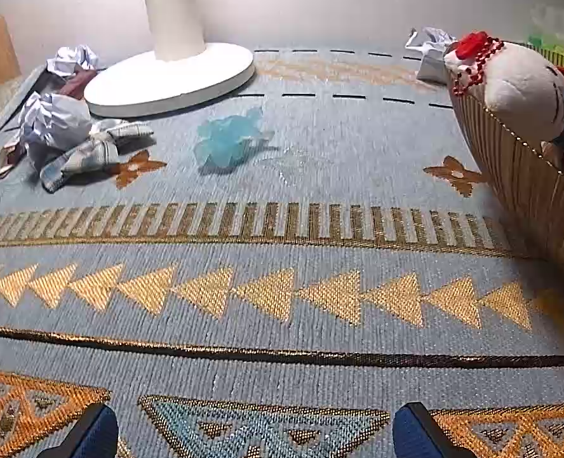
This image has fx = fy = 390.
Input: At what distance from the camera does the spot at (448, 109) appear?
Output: 29.4 cm.
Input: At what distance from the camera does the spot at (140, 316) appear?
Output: 15.1 cm.
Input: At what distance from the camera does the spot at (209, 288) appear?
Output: 16.1 cm.
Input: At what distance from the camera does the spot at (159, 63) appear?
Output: 34.8 cm.
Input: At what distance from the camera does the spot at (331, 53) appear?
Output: 38.7 cm.
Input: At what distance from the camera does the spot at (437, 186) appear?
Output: 21.3 cm.
